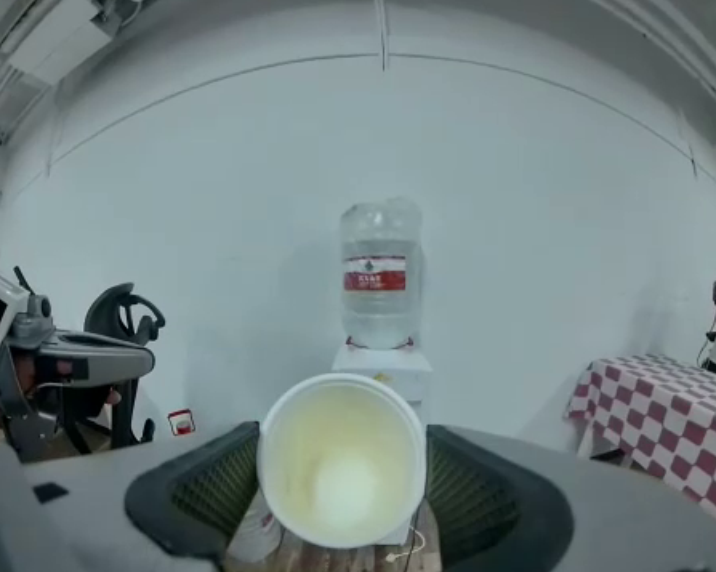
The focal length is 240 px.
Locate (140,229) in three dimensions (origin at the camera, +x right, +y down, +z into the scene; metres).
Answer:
(-1.074, -0.294, 0.935)

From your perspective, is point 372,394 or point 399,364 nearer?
point 372,394

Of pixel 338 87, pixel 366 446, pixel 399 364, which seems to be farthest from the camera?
pixel 338 87

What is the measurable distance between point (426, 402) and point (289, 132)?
113.3 cm

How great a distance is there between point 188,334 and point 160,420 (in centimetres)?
61.0

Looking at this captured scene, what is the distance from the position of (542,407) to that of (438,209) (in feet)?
3.425

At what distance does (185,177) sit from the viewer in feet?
3.018

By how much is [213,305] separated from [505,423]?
1427 millimetres

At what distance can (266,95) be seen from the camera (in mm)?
897

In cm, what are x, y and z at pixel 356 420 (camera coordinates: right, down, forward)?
(0.0, 5.7, 9.4)

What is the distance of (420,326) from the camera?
925 mm

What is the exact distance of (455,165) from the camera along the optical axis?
89.8cm

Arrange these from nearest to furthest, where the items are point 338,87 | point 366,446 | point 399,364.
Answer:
point 366,446
point 399,364
point 338,87

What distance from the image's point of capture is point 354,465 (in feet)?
0.288

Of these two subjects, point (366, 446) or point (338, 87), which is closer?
point (366, 446)

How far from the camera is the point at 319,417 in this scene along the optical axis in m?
0.093

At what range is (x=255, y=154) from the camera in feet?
2.989

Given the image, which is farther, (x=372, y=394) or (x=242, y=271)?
(x=242, y=271)

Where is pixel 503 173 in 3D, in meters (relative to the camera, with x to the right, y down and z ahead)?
(0.610, -0.472, 0.893)

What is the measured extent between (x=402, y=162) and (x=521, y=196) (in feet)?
1.704

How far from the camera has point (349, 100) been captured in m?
0.894

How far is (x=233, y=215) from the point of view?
3.034ft

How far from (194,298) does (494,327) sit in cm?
128.9
